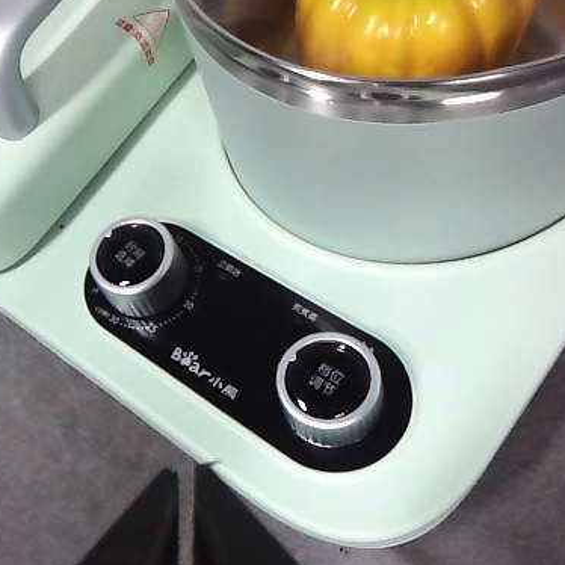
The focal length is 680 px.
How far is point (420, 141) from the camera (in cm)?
18.3
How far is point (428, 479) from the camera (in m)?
0.212
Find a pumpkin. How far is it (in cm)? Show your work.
Position in the image: (414, 12)
Endpoints: (295, 22), (529, 22)
Size in the image = 529 - 295 = 234 px
True size ~ 8.0 cm
Distance from the camera = focal length * true size / size in the image = 680 * 8.0 / 234 = 23.2 cm
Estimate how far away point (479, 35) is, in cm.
22.6
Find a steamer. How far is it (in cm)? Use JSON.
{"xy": [443, 177], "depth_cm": 19.7}
